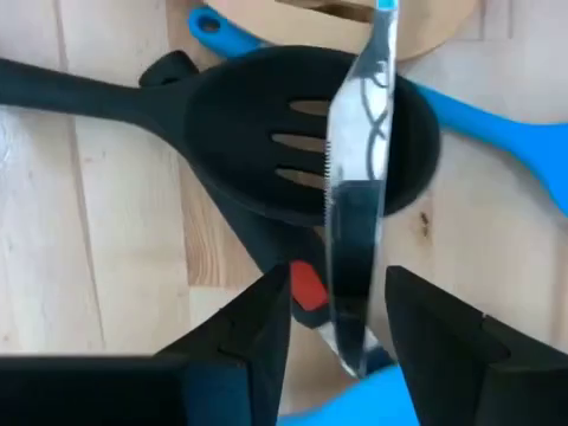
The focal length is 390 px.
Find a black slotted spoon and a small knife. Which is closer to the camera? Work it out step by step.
Black slotted spoon: at (278, 141), depth ≈ 13.5 cm
Small knife: at (356, 202), depth ≈ 10.0 cm
Comparison: 10.0 < 13.5
Answer: small knife
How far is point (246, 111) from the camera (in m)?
0.131
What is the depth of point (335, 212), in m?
0.101
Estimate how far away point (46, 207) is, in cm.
17.0
